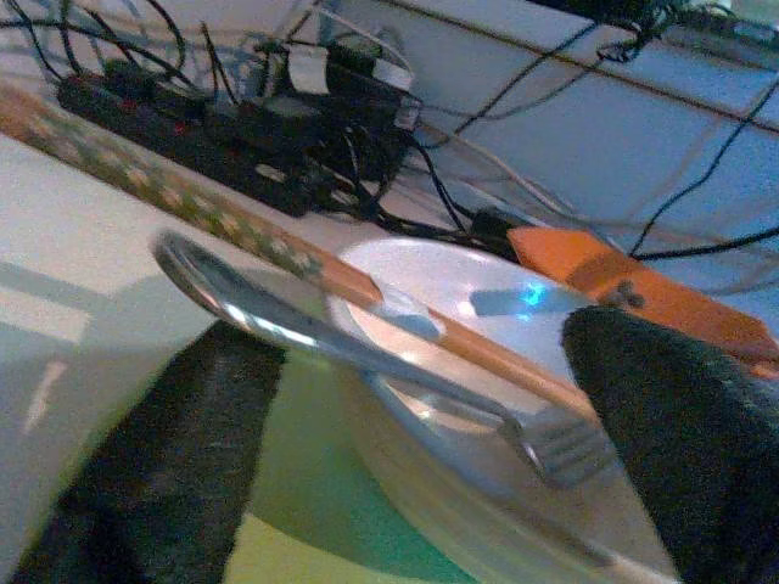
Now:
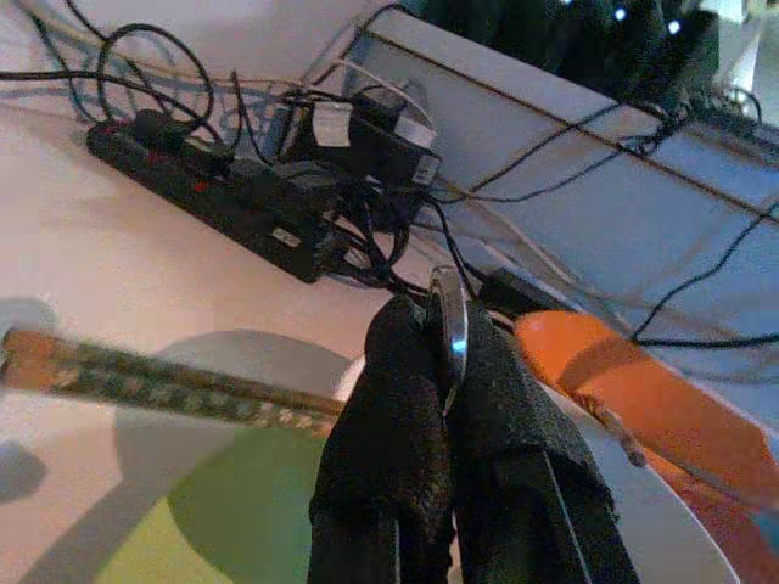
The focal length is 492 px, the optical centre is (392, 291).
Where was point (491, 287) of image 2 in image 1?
[481, 222]
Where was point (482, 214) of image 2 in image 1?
[469, 155]
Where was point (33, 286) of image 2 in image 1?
[11, 211]
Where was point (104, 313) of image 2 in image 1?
[86, 234]
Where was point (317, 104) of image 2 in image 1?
[291, 48]
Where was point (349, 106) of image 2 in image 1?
[325, 51]
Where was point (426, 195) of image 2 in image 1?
[410, 138]
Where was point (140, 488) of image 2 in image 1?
[134, 369]
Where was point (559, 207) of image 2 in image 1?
[544, 137]
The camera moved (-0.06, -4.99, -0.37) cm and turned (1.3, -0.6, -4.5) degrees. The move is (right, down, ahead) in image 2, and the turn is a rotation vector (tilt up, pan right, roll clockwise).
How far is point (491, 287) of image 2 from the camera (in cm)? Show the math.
Same point in image 1: (481, 222)
Lens distortion: small
Without the rotation = (481, 222) rotated by (-1.3, 0.6, 4.5) degrees = (491, 241)
Disparity in y = 241 − 287 = -46 px
Pixels from centre = 241 − 291 = -50 px
Depth = (focal length × move down − pixels from centre × move ahead) / disparity = (492 × (-4.99) − (-50) × (-0.37)) / (-46) = (-2455.08 − 18.5) / (-46) = -2473.58 / (-46) = 53.8 cm
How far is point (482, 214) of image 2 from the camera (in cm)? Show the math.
Same point in image 1: (469, 155)
Lens distortion: small
Without the rotation = (469, 155) rotated by (-1.3, 0.6, 4.5) degrees = (484, 173)
Disparity in y = 173 − 214 = -41 px
Pixels from centre = 173 − 291 = -118 px
Depth = (focal length × move down − pixels from centre × move ahead) / disparity = (492 × (-4.99) − (-118) × (-0.37)) / (-41) = (-2455.08 − 43.66) / (-41) = -2498.74 / (-41) = 60.9 cm
